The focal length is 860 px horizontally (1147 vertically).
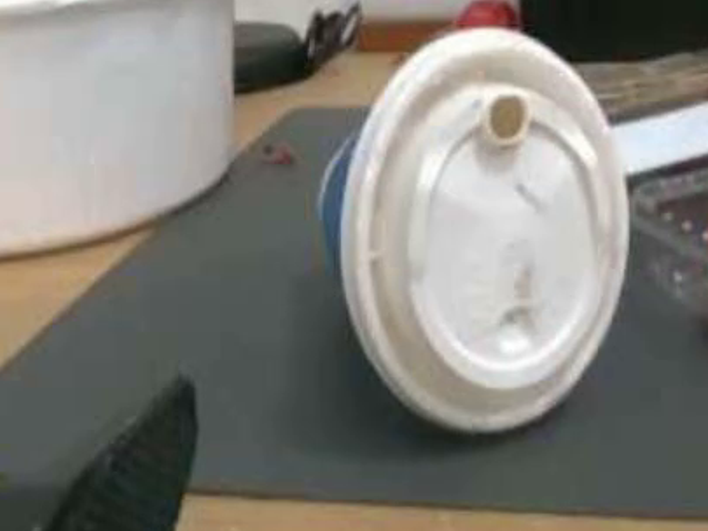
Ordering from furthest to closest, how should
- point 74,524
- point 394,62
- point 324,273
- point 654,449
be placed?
point 394,62
point 324,273
point 654,449
point 74,524

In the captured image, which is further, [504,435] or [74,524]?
[504,435]

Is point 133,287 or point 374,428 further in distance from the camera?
point 133,287

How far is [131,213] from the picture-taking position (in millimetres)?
435

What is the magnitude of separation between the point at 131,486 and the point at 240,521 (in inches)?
5.42

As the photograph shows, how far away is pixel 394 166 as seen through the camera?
23.3 centimetres

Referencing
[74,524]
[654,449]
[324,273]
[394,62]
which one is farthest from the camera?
[394,62]

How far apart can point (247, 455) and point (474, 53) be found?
0.112 m

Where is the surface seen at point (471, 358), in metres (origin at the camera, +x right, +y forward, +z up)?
(0.033, 0.237, -0.020)

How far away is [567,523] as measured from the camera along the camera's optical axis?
0.219m

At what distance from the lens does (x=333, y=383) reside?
295 millimetres

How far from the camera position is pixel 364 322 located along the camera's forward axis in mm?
238

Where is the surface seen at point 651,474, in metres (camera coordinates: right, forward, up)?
(0.084, 0.231, -0.044)

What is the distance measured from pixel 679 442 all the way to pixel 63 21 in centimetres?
28.5

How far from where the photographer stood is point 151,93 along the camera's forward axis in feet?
1.384

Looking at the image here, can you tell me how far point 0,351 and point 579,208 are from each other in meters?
0.224

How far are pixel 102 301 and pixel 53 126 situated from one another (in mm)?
70

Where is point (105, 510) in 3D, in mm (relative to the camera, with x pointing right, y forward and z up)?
(-27, 99, -21)

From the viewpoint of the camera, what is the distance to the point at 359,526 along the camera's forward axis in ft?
0.750

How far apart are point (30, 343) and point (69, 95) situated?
96mm

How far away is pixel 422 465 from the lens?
0.249 meters

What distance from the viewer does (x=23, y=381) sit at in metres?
0.318
